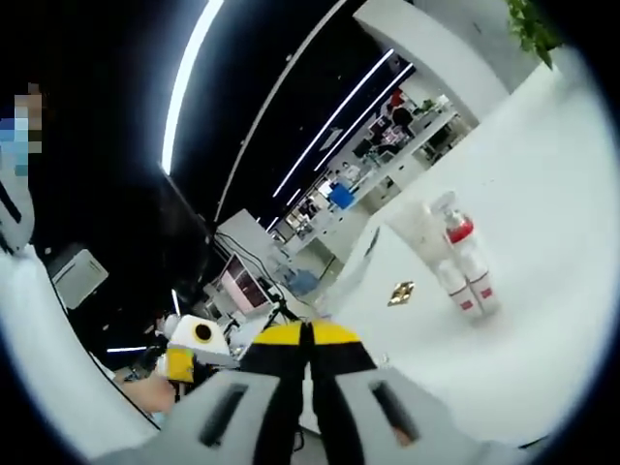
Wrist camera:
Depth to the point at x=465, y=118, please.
Depth: 70.3 inches.
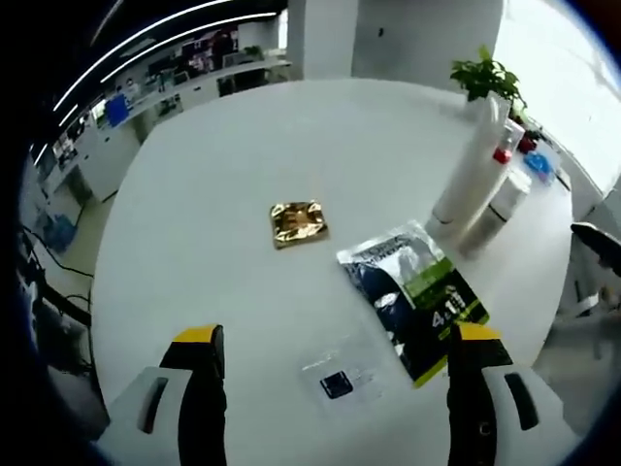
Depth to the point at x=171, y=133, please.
Depth: 17.4 inches.
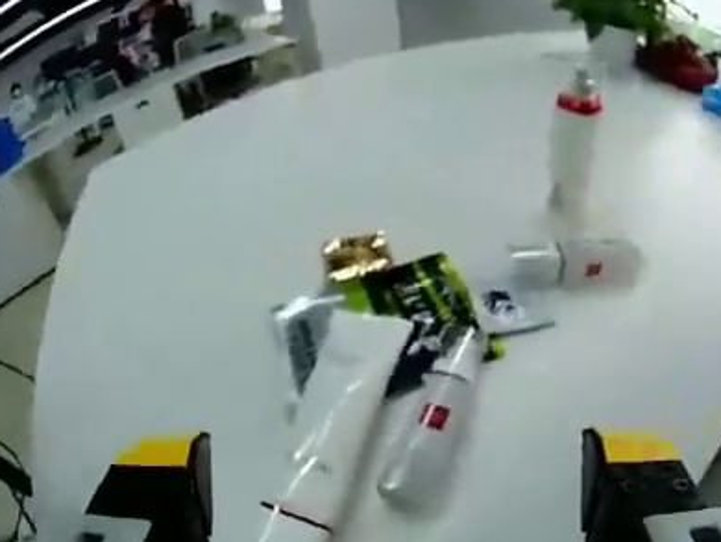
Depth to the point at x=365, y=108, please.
Depth: 27.8 inches.
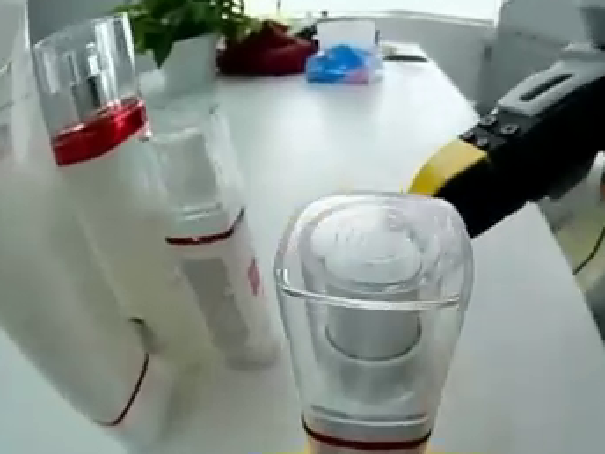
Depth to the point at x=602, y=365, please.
Depth: 5.7 inches.
